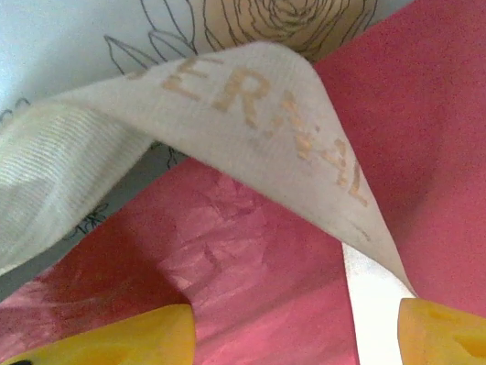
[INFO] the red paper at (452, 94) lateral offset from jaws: 41 millimetres right.
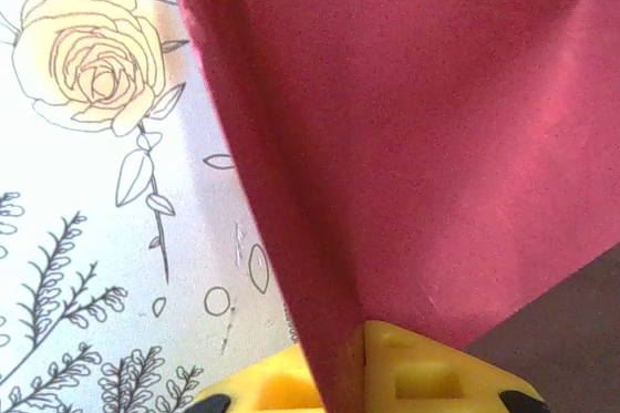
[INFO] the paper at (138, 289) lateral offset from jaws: 46 millimetres left.
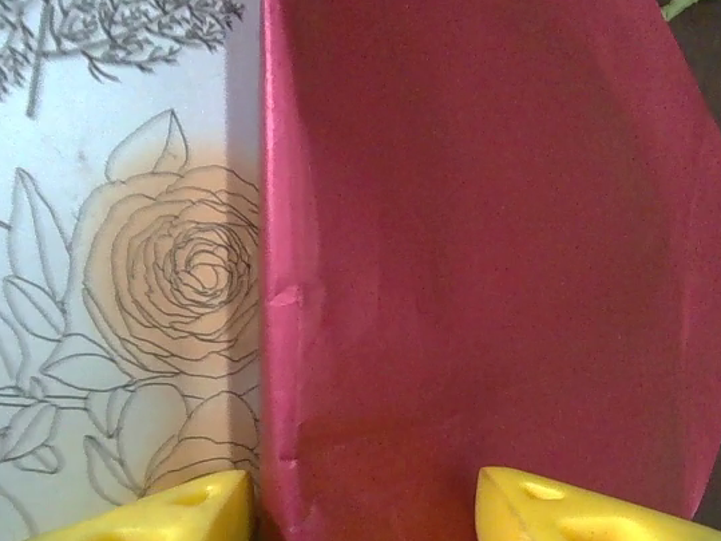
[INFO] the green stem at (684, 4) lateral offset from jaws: 115 millimetres right.
